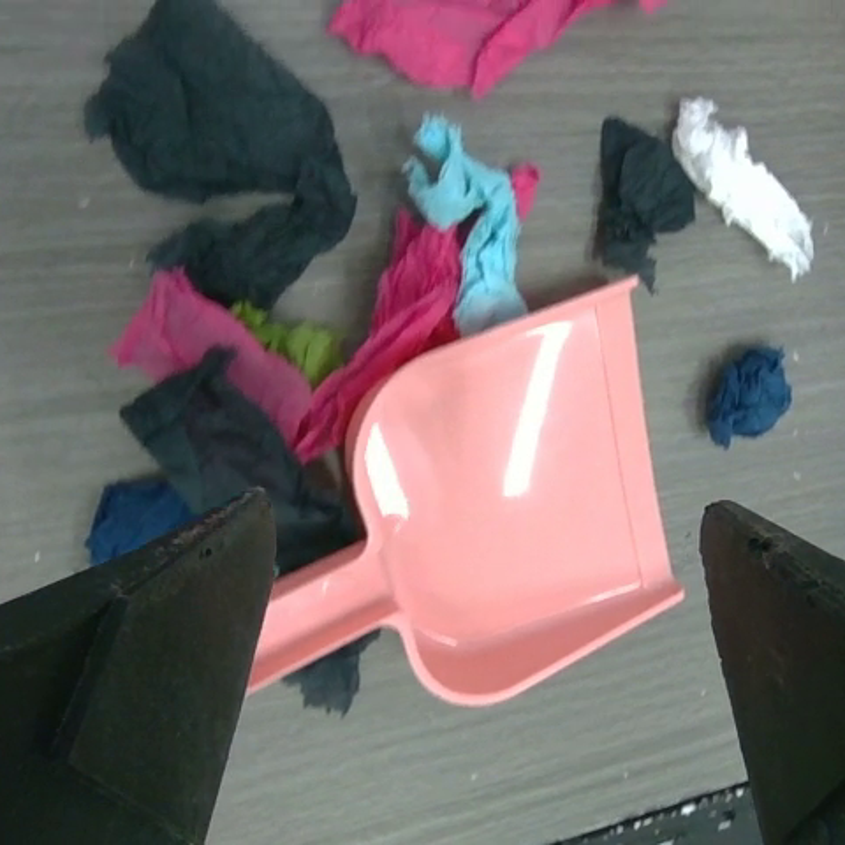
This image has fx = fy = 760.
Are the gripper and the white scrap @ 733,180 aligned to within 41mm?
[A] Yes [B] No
[B] No
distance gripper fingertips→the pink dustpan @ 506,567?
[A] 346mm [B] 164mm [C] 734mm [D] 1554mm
[B] 164mm
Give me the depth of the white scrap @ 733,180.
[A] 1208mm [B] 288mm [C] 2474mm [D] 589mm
[B] 288mm
